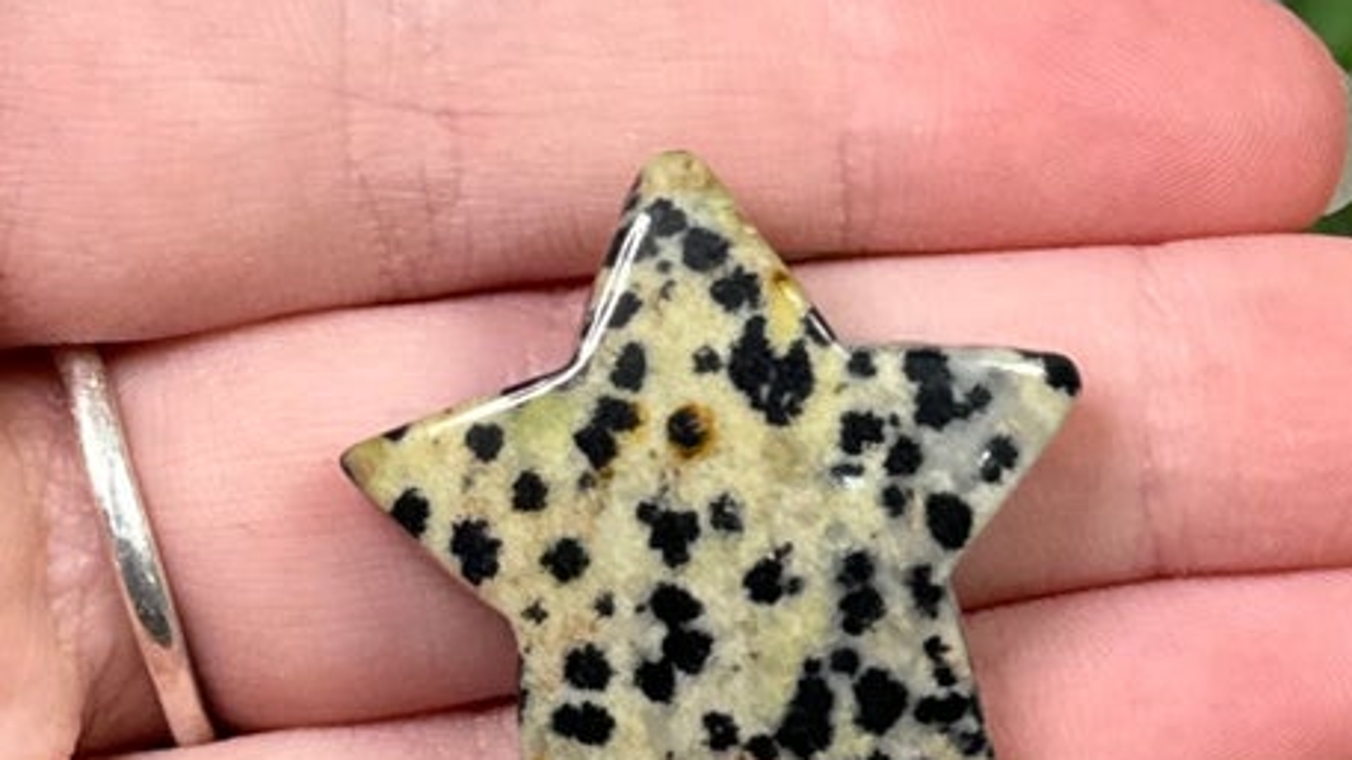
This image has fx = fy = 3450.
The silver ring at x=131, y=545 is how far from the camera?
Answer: 16.9 cm
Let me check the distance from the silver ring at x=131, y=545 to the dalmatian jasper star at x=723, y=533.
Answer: 2.9 cm
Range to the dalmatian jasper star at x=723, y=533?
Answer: 16.4 cm
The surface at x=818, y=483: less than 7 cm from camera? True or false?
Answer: false
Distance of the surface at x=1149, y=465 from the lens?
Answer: 16.9 cm
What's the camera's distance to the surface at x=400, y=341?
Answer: 17.1 cm
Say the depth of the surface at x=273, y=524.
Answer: 16.9 cm
